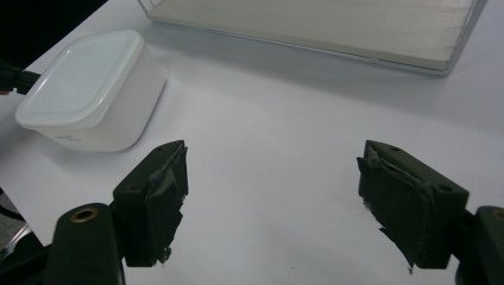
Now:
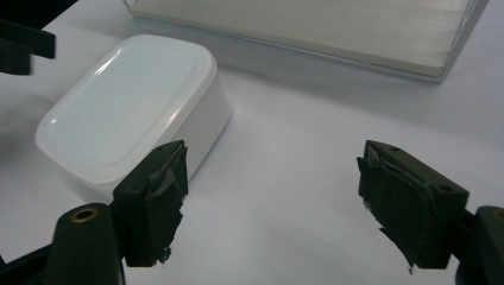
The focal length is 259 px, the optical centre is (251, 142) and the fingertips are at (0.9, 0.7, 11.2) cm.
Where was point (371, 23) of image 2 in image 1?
[378, 21]
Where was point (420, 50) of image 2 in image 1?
[426, 45]
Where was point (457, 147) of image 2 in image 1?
[462, 137]
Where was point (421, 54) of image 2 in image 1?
[427, 49]
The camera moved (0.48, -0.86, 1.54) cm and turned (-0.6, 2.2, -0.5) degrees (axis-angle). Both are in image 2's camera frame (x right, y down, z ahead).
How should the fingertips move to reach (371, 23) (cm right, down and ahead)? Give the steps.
Match in image 1: (378, 21)
Lens distortion: small
Without the rotation = (378, 21) rotated by (0.6, -2.2, 0.5) degrees = (368, 21)
Disparity in x = 368 - 371 = -3 px, too small to triangulate
Estimated depth ≈ 23.4 cm
Right of the camera ≈ 10.9 cm
Down from the camera ≈ -10.9 cm
From the fingertips = (right, down, depth) - fingertips = (10.9, -10.9, 23.4) - (0.9, 0.7, 11.2) = (10.0, -11.6, 12.2) cm
Between the fingers? no
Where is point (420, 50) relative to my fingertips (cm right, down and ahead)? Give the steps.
Match in image 1: (426, 45)
Lens distortion: small
Without the rotation = (426, 45) rotated by (0.6, -2.2, 0.5) degrees = (413, 46)
Disparity in x = 413 - 420 = -7 px, too small to triangulate
Estimated depth ≈ 20.6 cm
Right of the camera = (x - centre x) × depth / focal length = (420 - 251) × 20.6 / 259 = 13.4 cm
Down from the camera = (y - centre y) × depth / focal length = (50 - 142) × 20.6 / 259 = -7.3 cm
From the fingertips = (right, down, depth) - fingertips = (13.4, -7.3, 20.6) - (0.9, 0.7, 11.2) = (12.5, -8.0, 9.4) cm
Between the fingers? no
